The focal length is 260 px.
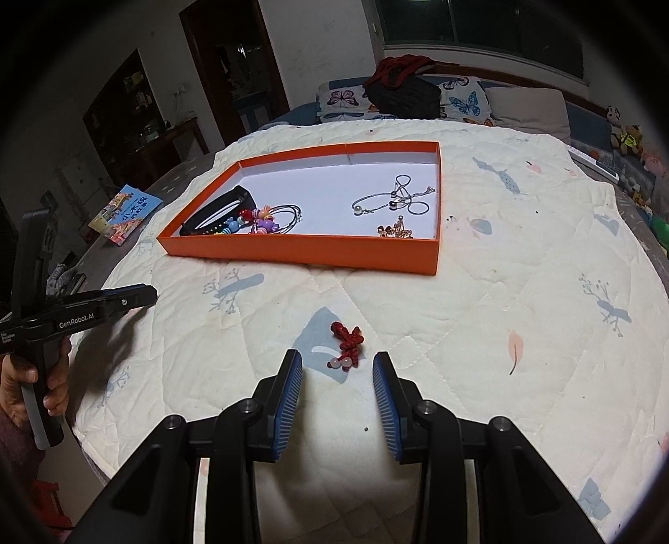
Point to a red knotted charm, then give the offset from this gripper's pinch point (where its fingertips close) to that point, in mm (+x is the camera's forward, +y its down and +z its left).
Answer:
(346, 342), offset (1, -9, -5)

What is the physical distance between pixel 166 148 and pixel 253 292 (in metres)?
3.04

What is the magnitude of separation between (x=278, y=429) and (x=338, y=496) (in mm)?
50

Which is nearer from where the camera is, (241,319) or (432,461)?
(432,461)

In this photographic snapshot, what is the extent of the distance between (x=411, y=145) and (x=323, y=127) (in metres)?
0.28

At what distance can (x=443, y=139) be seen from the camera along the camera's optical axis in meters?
0.31

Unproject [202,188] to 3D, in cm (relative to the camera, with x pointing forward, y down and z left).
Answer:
(38.0, -17.4, 23.1)

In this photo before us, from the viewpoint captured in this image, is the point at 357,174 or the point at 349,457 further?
the point at 357,174

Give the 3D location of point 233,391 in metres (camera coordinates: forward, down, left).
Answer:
(0.127, 0.057, 0.056)

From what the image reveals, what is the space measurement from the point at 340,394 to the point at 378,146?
10.18 inches

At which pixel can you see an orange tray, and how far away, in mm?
[301, 250], 172 mm

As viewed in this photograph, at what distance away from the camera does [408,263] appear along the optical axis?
149 millimetres

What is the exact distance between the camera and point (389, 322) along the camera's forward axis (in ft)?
0.45

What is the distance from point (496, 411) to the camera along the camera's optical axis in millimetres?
91

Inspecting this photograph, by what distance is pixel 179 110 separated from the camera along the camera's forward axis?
6.096 ft

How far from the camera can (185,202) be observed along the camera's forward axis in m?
0.36

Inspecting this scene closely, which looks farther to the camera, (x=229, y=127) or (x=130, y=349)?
(x=229, y=127)

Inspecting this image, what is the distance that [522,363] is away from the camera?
0.334 feet

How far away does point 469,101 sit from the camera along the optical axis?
1.08 meters
